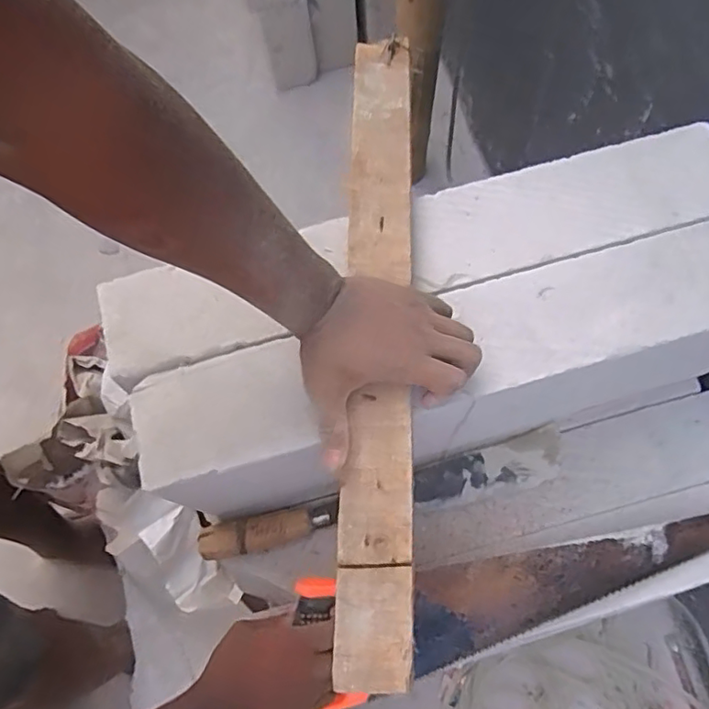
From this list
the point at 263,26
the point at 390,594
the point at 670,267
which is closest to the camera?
the point at 390,594

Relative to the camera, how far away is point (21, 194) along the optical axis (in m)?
1.721

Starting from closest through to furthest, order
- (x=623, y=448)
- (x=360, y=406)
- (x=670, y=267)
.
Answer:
(x=360, y=406) → (x=670, y=267) → (x=623, y=448)

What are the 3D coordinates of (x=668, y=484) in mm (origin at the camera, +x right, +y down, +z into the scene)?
(344, 143, 624)

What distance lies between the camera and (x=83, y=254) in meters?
1.745

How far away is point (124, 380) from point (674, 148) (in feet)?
1.759

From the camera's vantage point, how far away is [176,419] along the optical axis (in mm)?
497

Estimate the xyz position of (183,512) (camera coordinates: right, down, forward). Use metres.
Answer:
(-0.203, 0.190, 0.700)

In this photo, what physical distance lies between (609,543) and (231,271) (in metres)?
0.458

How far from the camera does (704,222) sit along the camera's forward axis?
1.699ft

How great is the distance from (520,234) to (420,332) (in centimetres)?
16.0

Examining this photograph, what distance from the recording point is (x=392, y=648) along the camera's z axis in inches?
15.38

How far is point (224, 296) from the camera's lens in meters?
0.540

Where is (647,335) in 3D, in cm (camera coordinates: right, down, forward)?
(24.4, -1.5, 48.5)

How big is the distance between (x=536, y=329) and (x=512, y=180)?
15.2 centimetres

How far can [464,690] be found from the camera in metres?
0.932

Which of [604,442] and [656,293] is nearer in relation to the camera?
[656,293]

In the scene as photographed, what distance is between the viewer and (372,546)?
41.7cm

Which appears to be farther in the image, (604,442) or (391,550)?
(604,442)

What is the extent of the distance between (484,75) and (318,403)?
891 millimetres

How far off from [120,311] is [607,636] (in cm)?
87.4

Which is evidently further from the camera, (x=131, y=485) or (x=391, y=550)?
(x=131, y=485)

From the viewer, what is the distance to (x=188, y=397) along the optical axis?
0.504 metres
